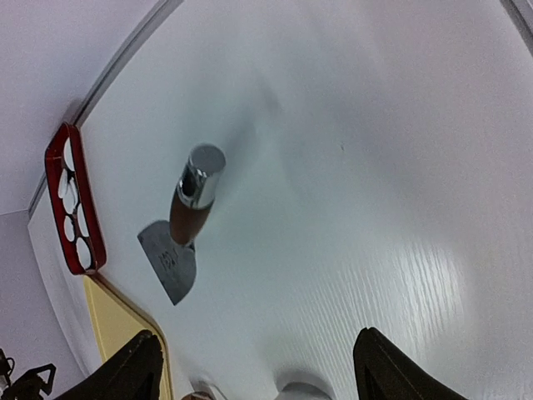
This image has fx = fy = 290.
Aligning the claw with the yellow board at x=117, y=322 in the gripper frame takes 0.232 meters to the left and 0.264 meters down.
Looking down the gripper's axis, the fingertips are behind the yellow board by 0.206 meters.
